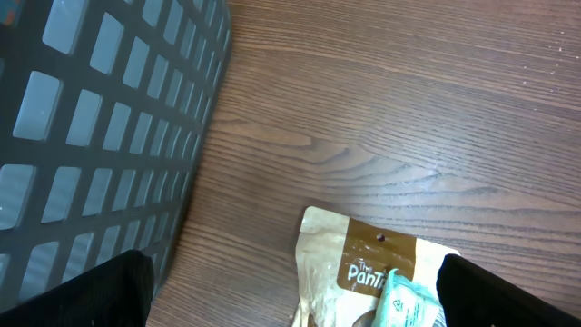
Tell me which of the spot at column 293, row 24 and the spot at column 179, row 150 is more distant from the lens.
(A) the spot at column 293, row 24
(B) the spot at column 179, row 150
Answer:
(A) the spot at column 293, row 24
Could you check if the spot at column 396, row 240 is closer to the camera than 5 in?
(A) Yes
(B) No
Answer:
(B) No
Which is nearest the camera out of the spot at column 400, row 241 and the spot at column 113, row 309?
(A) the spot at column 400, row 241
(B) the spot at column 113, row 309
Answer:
(B) the spot at column 113, row 309
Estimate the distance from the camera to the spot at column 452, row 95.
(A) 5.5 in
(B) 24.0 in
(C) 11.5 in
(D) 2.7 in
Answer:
(C) 11.5 in
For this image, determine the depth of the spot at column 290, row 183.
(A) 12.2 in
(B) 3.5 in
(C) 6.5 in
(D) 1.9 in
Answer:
(A) 12.2 in
